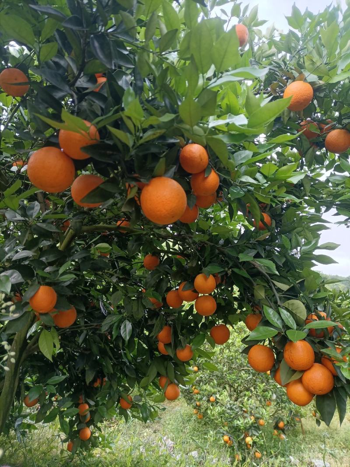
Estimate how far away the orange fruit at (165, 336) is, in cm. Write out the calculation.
Edges: (164, 326), (164, 344)
Actual span ≈ 7.5 cm
Span in pixels = 344 - 326 = 18 px
Focal length ≈ 320 px
Depth = focal length · actual span / span in pixels = 320 · 7.5 / 18 = 133.3 cm
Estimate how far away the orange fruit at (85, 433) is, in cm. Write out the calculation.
Edges: (85, 427), (85, 441)
Actual span ≈ 7.9 cm
Span in pixels = 441 - 427 = 14 px
Depth = focal length · actual span / span in pixels = 320 · 7.9 / 14 = 180.6 cm
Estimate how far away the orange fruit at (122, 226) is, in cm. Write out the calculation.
Edges: (123, 218), (123, 233)
Actual span ≈ 5.5 cm
Span in pixels = 233 - 218 = 15 px
Depth = focal length · actual span / span in pixels = 320 · 5.5 / 15 = 117.3 cm
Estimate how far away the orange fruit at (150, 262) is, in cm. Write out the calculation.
Edges: (143, 262), (159, 262)
Actual span ≈ 7.1 cm
Span in pixels = 159 - 143 = 16 px
Depth = focal length · actual span / span in pixels = 320 · 7.1 / 16 = 142.0 cm
